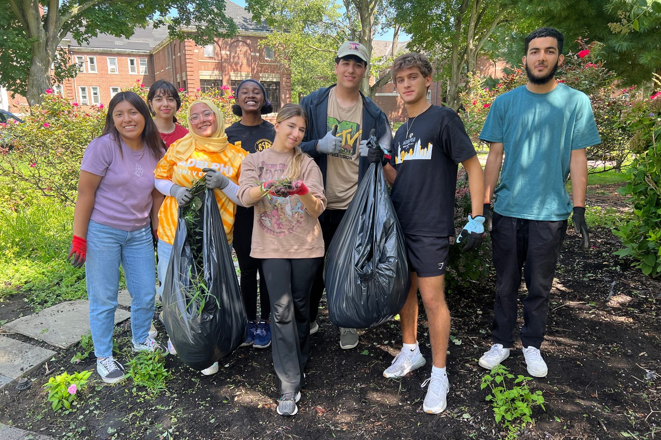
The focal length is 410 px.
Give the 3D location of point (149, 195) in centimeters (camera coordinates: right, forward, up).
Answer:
(-111, 253, 15)

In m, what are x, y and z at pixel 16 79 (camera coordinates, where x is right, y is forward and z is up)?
(-9.45, 12.35, 4.25)

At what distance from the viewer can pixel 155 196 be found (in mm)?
2609

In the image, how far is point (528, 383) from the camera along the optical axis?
7.56ft

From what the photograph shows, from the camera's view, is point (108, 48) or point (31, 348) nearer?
point (31, 348)

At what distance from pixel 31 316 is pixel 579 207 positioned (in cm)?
400

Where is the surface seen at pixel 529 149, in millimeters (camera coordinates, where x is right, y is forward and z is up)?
(1118, 2301, 397)

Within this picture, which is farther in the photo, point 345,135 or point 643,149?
point 643,149

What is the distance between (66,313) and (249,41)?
1123 inches

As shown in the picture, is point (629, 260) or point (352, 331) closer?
point (352, 331)

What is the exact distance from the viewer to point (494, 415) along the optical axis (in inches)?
81.2

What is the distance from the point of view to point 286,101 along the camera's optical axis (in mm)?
28703

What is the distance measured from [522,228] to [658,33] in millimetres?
4904

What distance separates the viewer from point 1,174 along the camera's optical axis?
5273 mm

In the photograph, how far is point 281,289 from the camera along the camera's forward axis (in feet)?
7.08

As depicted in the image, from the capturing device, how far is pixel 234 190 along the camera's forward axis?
227cm

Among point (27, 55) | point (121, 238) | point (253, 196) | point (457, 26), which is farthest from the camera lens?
point (457, 26)

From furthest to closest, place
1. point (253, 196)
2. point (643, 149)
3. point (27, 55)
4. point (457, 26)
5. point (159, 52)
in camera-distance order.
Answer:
1. point (159, 52)
2. point (457, 26)
3. point (27, 55)
4. point (643, 149)
5. point (253, 196)

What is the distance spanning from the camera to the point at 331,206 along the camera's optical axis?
2.57 m

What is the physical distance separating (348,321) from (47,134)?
472cm

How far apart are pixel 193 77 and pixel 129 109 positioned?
28.1m

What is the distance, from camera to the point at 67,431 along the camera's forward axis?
2.06 metres

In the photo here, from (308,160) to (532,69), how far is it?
1332 mm
